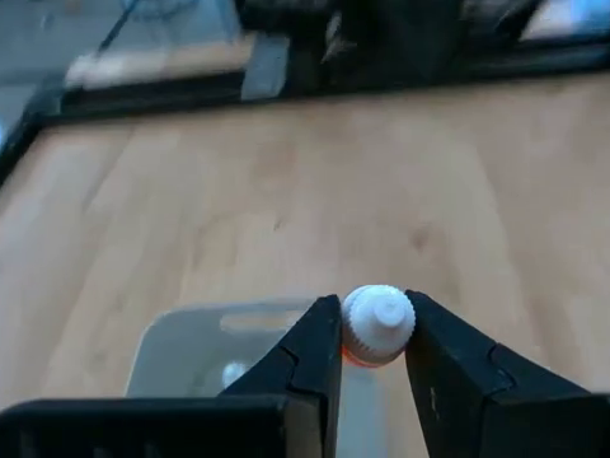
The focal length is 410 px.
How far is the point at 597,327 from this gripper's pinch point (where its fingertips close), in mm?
262

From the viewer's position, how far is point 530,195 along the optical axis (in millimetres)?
364

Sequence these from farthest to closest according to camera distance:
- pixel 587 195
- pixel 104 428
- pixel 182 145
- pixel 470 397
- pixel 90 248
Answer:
1. pixel 182 145
2. pixel 90 248
3. pixel 587 195
4. pixel 470 397
5. pixel 104 428

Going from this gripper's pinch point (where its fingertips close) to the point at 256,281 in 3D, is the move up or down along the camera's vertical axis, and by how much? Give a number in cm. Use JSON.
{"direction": "down", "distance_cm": 2.5}

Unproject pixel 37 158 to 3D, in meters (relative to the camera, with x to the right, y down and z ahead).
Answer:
(-0.335, -0.088, 0.535)

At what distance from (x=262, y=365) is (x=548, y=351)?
28.1 centimetres

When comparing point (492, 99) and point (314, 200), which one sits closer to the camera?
point (314, 200)

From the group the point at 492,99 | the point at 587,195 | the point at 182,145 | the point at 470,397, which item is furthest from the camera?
the point at 182,145

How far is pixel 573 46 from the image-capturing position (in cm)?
46.5

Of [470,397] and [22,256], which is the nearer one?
[470,397]

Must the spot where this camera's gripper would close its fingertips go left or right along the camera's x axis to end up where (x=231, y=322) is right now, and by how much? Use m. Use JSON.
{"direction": "left", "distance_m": 0.062}

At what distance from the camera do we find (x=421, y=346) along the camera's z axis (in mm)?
84

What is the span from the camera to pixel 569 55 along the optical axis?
0.457 metres

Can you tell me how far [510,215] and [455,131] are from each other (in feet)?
0.409

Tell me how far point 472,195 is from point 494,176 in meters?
0.034

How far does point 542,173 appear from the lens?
1.235 ft

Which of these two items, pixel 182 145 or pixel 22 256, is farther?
pixel 182 145

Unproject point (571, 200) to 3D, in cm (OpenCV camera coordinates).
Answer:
(23.7, -2.6, 35.2)

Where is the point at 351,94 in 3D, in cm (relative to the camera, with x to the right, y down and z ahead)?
(5.8, -16.5, 50.6)

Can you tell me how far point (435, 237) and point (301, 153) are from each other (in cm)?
17.9

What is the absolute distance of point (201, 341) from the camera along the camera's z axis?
270 mm

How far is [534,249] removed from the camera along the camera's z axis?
1.075ft

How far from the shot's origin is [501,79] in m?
0.468

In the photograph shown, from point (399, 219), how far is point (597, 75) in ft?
1.016

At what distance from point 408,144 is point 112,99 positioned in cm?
39.5

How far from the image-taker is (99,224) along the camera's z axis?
440 millimetres

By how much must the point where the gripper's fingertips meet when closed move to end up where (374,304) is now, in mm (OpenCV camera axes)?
(-3, -5, -25)
